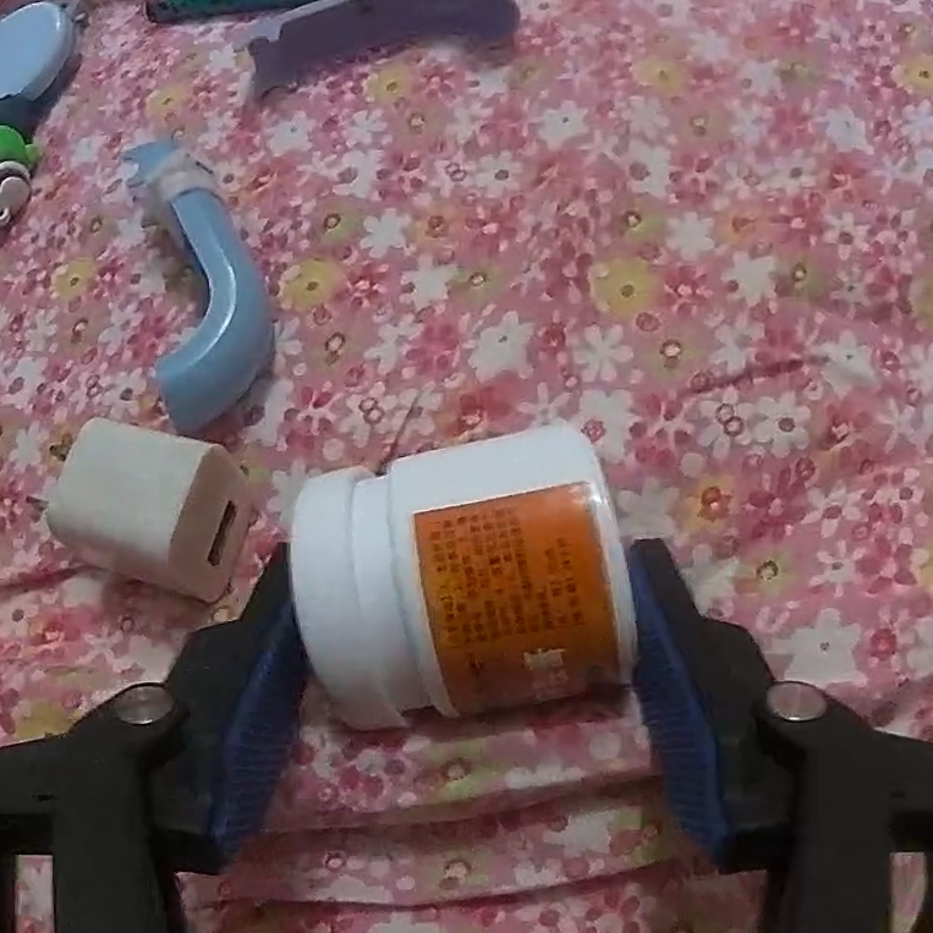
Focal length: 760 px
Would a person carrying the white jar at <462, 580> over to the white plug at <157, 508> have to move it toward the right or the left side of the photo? left
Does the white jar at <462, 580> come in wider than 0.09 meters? no
